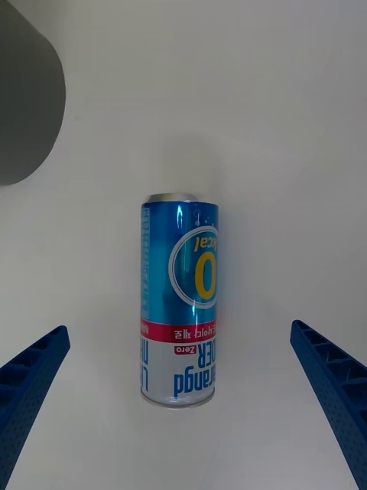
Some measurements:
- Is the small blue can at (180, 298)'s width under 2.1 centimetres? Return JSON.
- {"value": false}
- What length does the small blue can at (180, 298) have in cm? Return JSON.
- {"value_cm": 13}
